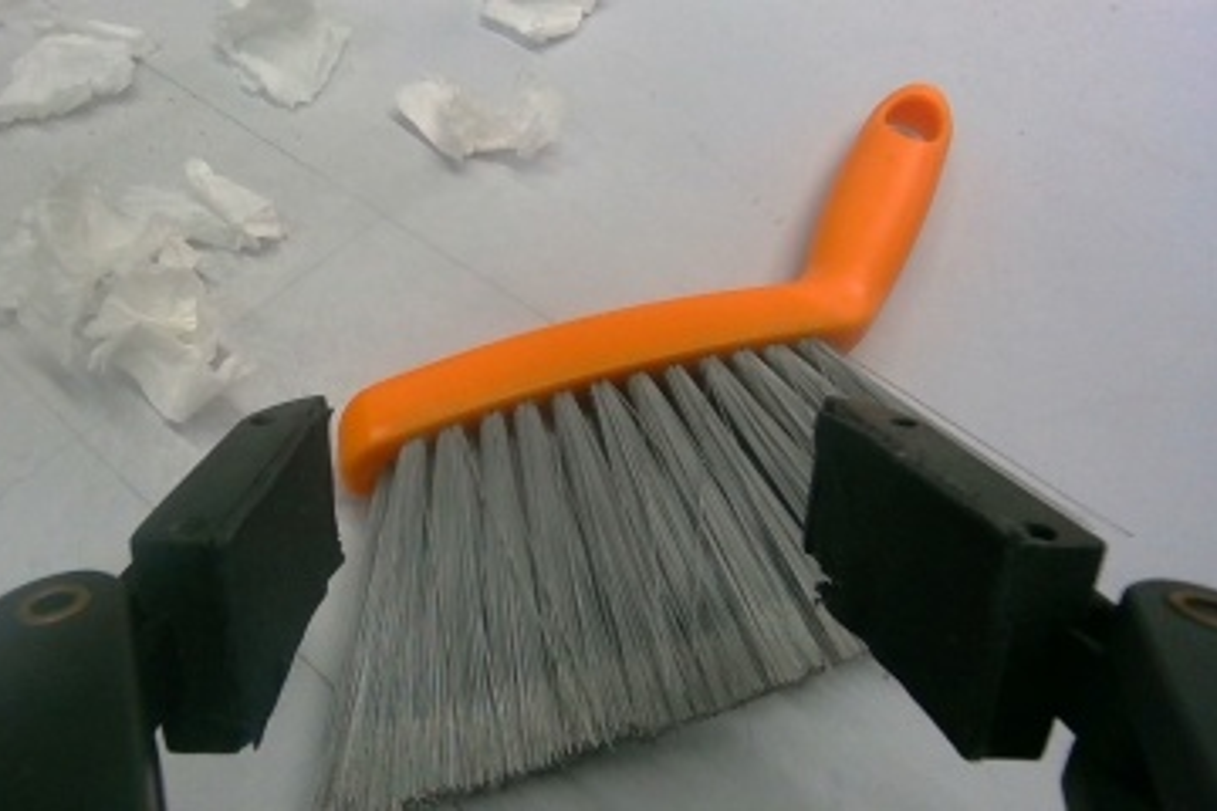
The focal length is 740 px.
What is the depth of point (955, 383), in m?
0.173
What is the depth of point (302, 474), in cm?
8.6
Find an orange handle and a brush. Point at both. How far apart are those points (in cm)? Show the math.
Orange handle: pixel (613, 346), depth: about 14.9 cm
Brush: pixel (579, 461), depth: about 13.7 cm
Gap across the image: about 2.4 cm
Depth gap = 14.9 - 13.7 = 1.2 cm
Straight-line distance = sqrt(gap across the image^2 + depth gap^2) = sqrt(2.4^2 + 1.2^2) = 2.7 cm
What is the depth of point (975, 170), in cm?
21.6
